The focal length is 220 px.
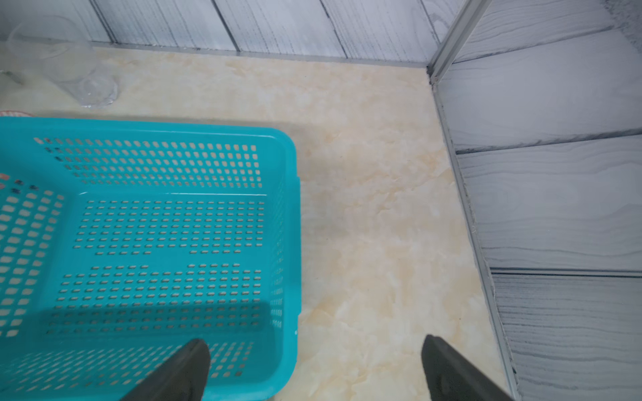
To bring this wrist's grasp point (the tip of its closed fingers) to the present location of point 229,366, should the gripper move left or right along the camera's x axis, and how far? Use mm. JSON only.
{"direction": "left", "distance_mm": 86}

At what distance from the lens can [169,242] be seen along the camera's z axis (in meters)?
0.315

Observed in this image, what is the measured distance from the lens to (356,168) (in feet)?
1.272

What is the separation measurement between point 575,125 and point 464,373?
397mm

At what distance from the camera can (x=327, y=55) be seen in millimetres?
479

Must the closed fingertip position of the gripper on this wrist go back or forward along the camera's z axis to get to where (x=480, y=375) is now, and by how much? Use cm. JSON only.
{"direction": "back", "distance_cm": 2.4}

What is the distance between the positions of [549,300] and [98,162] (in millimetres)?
639

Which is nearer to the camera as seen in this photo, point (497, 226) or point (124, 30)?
point (497, 226)

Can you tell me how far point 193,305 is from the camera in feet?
0.956

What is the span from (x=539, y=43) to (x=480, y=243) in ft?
0.969

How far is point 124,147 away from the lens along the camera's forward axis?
27.5cm

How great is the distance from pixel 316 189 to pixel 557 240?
1.139ft

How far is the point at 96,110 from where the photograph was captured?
37.5 cm

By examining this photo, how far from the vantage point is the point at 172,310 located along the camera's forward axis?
0.288 meters

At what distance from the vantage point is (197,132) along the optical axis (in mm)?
263

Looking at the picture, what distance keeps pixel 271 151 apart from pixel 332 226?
13.9 centimetres

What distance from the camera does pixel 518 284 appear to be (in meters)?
0.355

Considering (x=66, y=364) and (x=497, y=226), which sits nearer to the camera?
(x=66, y=364)

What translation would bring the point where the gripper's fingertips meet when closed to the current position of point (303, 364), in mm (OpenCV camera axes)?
(-18, 131, 190)

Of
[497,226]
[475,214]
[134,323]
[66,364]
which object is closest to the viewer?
[66,364]

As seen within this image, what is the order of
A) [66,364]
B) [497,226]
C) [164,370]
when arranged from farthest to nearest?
[497,226]
[66,364]
[164,370]

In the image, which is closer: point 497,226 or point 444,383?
point 444,383

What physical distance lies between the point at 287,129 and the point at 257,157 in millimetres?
126

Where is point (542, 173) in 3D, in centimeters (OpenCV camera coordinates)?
(32.9, -5.3, 32.6)

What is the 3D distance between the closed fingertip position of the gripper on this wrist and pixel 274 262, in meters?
0.198

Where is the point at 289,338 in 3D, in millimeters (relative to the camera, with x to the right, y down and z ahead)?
(-24, 105, 201)

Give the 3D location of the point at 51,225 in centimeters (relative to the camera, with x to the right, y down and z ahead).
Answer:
(-33.6, 1.6, 28.4)
